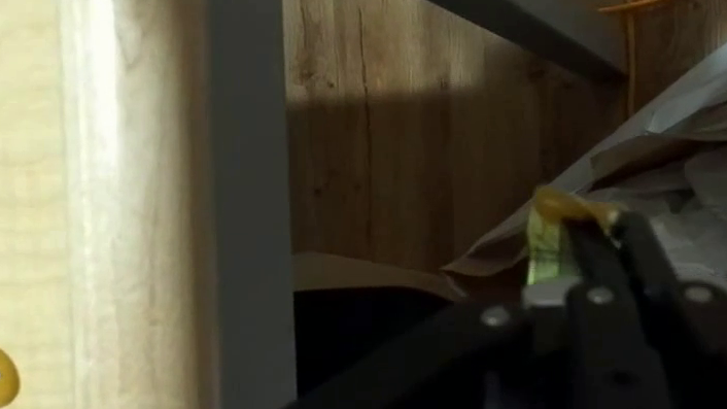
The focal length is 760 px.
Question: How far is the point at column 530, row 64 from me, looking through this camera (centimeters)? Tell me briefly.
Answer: The distance from the camera to the point at column 530, row 64 is 93.9 centimeters.

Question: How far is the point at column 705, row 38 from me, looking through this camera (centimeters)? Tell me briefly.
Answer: The distance from the camera to the point at column 705, row 38 is 83.7 centimeters.

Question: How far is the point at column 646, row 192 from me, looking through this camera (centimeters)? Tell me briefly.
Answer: The distance from the camera to the point at column 646, row 192 is 48.5 centimeters.

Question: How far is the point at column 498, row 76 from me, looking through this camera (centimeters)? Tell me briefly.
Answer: The distance from the camera to the point at column 498, row 76 is 96.3 centimeters.

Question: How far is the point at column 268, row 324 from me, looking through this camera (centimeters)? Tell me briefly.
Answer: The distance from the camera to the point at column 268, row 324 is 24.1 centimeters.

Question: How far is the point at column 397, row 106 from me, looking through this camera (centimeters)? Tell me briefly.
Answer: The distance from the camera to the point at column 397, row 106 is 104.1 centimeters.

